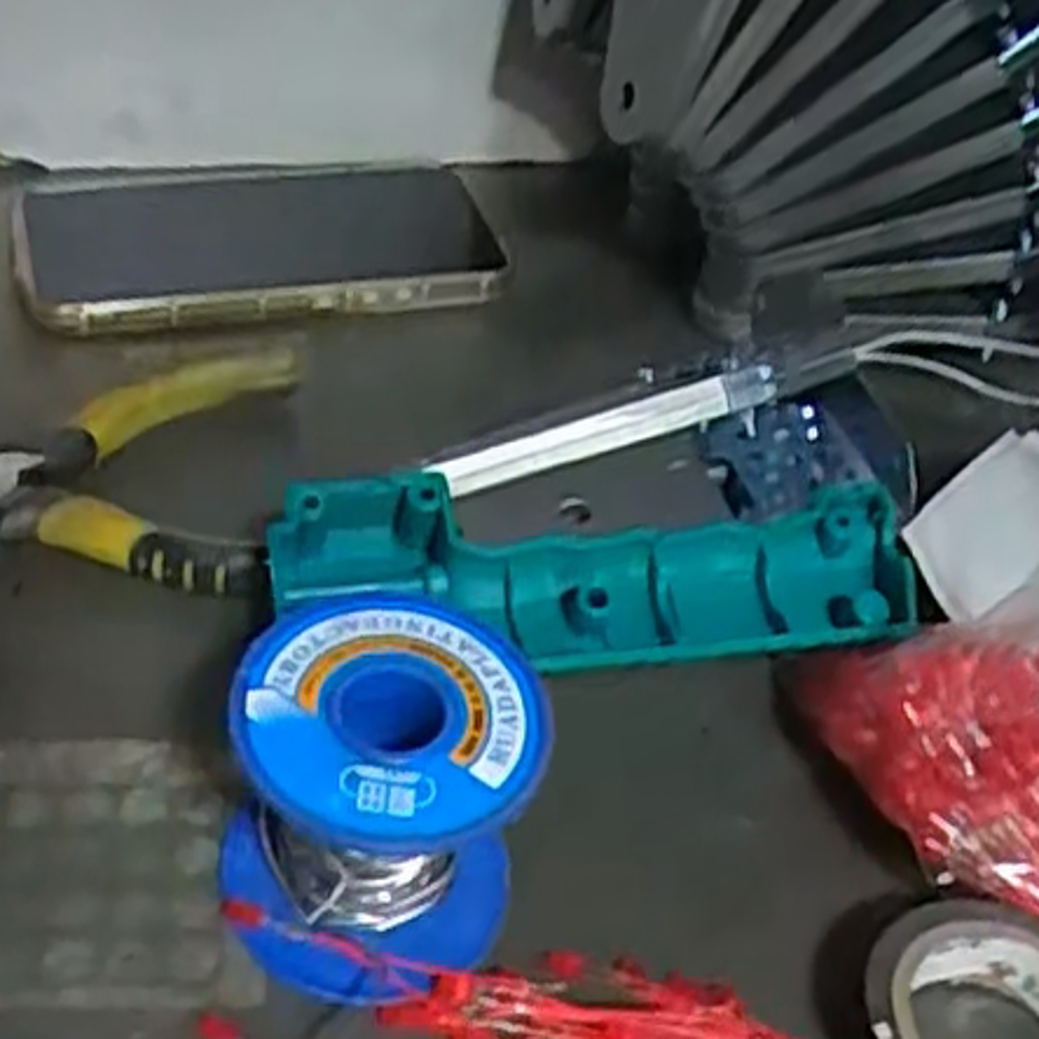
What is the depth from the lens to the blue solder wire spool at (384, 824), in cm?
30.2
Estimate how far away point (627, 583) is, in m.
0.349
